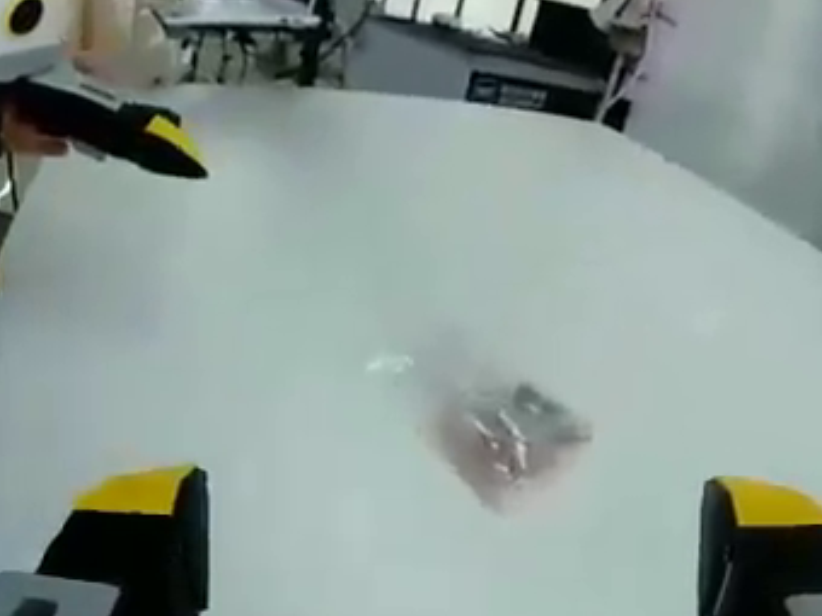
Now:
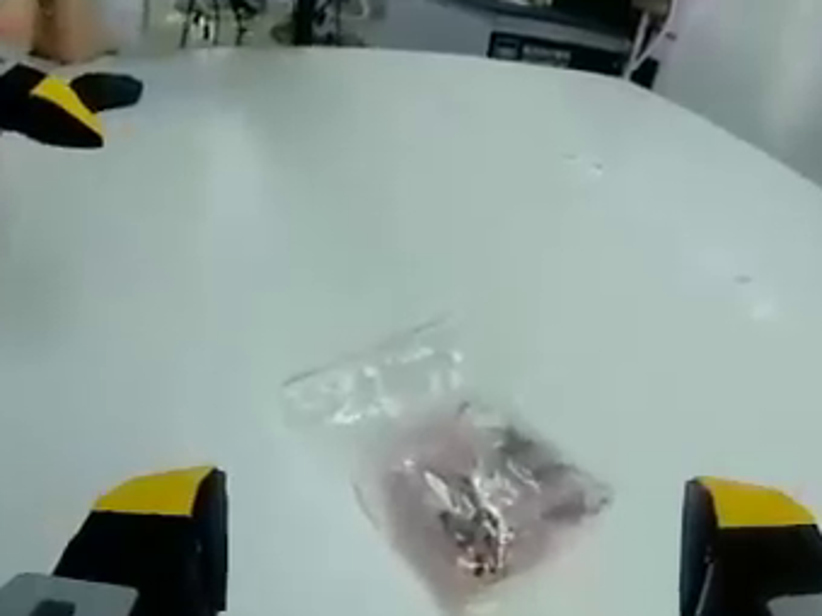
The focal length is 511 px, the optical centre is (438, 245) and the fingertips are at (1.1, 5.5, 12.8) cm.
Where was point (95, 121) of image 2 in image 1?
[201, 158]
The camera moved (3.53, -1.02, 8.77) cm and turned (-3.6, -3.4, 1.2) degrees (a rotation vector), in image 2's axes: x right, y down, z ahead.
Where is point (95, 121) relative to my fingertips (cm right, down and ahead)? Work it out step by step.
Same point in image 1: (201, 158)
Lens distortion: too large to triangulate
Depth ≈ 21.6 cm
Right of the camera ≈ -17.8 cm
Down from the camera ≈ -6.4 cm
Offset = (right, down, depth) − fingertips = (-17.8, -6.4, 21.6) − (1.1, 5.5, 12.8) = (-18.9, -11.9, 8.8) cm
Would closing now pinch that exact spot? no
